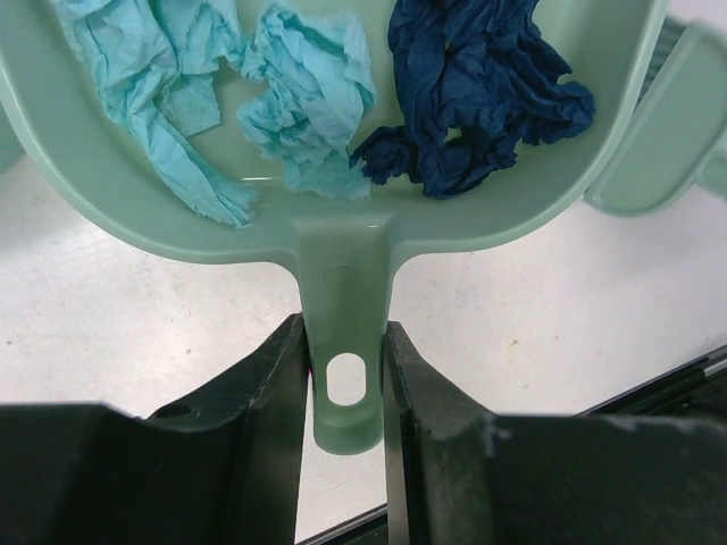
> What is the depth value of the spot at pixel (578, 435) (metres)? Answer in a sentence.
The distance from the camera to the spot at pixel (578, 435) is 0.033 metres.
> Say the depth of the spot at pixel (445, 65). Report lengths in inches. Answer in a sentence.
From the viewpoint of this photo, the spot at pixel (445, 65) is 4.3 inches away.
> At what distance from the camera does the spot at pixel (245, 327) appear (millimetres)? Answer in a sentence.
From the viewpoint of this photo, the spot at pixel (245, 327) is 364 millimetres away.
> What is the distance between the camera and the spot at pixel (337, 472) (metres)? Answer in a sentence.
The camera sees the spot at pixel (337, 472) at a depth of 0.410 metres.
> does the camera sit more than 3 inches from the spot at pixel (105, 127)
yes
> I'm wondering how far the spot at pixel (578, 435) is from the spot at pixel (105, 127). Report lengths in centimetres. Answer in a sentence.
Measured point to point, the spot at pixel (105, 127) and the spot at pixel (578, 435) are 13.0 centimetres apart.
